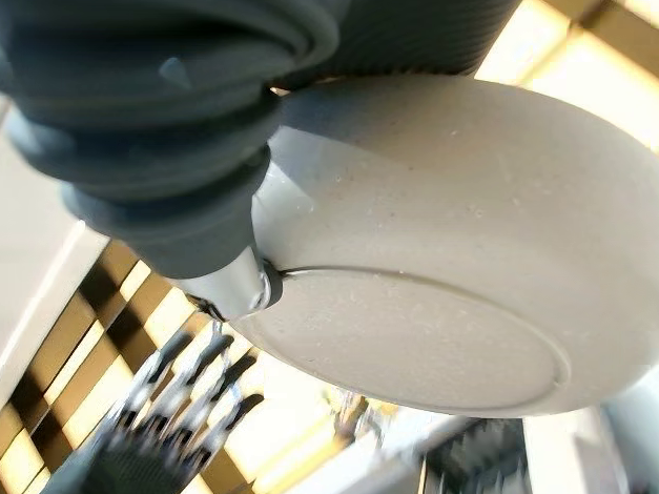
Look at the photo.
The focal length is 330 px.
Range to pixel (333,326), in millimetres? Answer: 129 mm.
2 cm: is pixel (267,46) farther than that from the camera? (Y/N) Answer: Y.
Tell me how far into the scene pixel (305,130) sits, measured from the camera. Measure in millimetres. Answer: 92 mm.
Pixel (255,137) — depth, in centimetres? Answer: 6.3 cm.
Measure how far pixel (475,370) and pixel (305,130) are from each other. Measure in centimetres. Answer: 10.3 cm.
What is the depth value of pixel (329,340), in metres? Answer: 0.138 m.
